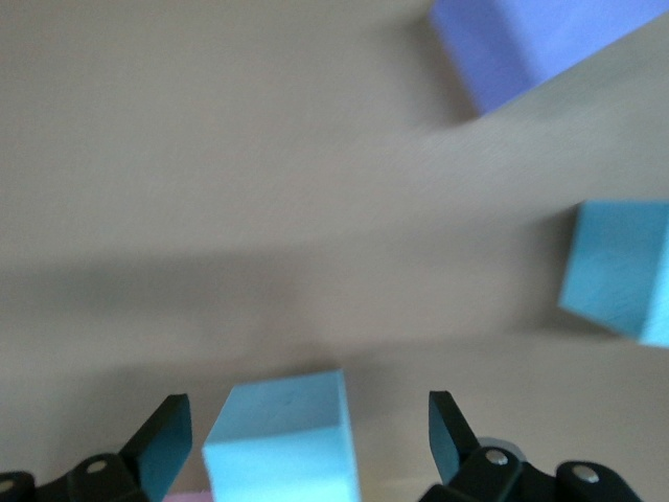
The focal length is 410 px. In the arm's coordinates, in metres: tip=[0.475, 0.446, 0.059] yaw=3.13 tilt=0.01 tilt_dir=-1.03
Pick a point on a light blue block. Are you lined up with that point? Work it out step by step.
Light blue block: at (282, 439)
Spot straight below the gripper: (317, 349)
Gap right in the picture: about -0.011 m
Gap up in the picture: about -0.013 m
Picture right, in the arm's axes = (cos(yaw), sin(yaw)) = (cos(3.13), sin(3.13)) = (-1.000, 0.012)
Picture up, in the arm's axes = (-sin(yaw), cos(yaw)) = (-0.012, -1.000)
Move = gap right * picture right + gap up * picture up = -0.011 * (-1.000, 0.012) + (-0.013) * (-0.012, -1.000) = (0.011, 0.013) m
Target = tip + move = (0.475, 0.446) + (0.011, 0.013) = (0.486, 0.459) m
Distance to move = sqrt(0.011^2 + 0.013^2) = 0.017 m
Lined up (within 0.02 m)? 0.017 < 0.02, so yes
